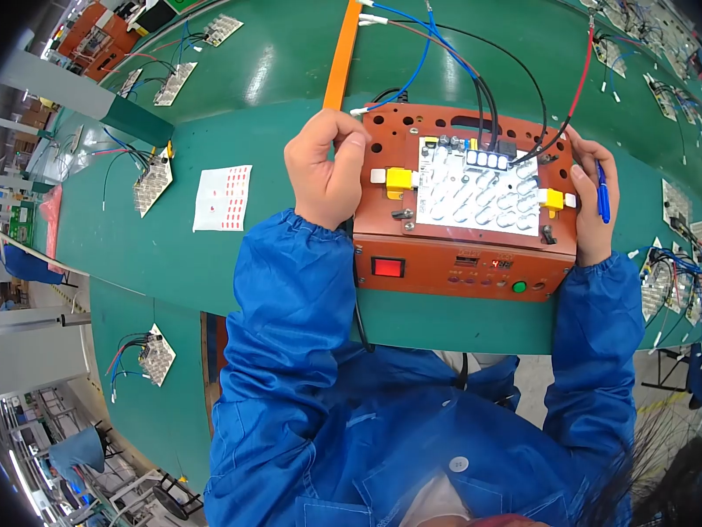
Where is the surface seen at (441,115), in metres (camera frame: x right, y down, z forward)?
(0.096, -0.162, 0.249)

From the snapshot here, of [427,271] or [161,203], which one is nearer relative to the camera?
[427,271]

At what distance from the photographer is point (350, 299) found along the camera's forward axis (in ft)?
0.959

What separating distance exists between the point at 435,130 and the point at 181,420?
706 mm

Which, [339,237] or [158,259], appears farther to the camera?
[158,259]

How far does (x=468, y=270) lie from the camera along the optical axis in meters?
0.272

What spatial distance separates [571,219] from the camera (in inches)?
8.74

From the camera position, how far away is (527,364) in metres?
0.977

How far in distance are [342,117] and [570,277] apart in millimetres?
310

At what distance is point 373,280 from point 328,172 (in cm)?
13.8

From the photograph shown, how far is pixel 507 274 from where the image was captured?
0.861 feet

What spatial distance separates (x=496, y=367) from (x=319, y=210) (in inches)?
19.20

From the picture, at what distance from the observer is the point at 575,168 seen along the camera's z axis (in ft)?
0.619

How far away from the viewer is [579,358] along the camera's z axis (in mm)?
239

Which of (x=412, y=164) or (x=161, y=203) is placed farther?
(x=161, y=203)

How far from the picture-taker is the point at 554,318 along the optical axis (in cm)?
28.3

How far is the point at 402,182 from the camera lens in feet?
0.787

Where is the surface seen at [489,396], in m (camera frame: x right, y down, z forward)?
(0.265, 0.258, 0.425)

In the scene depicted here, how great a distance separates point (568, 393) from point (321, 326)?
14.43 inches

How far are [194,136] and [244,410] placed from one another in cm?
46.0

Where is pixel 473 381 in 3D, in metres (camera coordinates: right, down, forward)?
(0.240, 0.234, 0.457)
